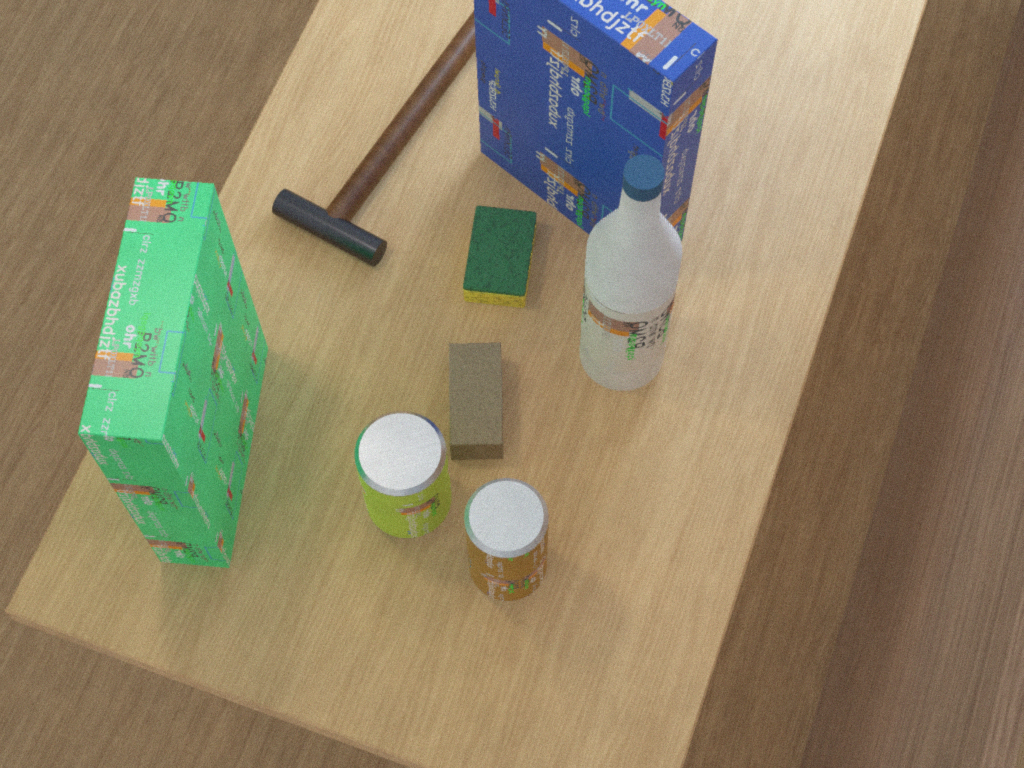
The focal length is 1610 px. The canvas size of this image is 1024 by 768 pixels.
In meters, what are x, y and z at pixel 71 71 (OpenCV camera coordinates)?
(-0.714, -0.506, 2.605)

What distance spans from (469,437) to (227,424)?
0.21m

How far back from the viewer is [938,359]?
6.770 feet

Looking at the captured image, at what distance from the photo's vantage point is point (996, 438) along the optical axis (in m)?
1.35

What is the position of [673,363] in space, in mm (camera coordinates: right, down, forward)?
(145, -18, 1440)

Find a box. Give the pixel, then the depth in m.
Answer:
(177, 374), 1.137 m

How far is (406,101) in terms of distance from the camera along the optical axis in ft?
5.04

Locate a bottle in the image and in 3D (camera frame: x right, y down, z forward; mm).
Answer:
[630, 283], at (92, -78, 1255)

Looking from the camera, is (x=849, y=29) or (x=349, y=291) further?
(x=849, y=29)

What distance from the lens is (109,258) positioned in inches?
96.84

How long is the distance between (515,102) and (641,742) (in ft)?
1.82

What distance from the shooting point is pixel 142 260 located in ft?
3.83

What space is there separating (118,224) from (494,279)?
1.21 meters

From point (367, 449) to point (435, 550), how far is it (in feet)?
0.43

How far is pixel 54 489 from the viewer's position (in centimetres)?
230.2

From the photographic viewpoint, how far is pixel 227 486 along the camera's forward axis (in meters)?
1.33

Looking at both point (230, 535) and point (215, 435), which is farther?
point (230, 535)

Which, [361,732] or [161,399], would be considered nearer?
[161,399]

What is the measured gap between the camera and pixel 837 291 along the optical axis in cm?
242.6
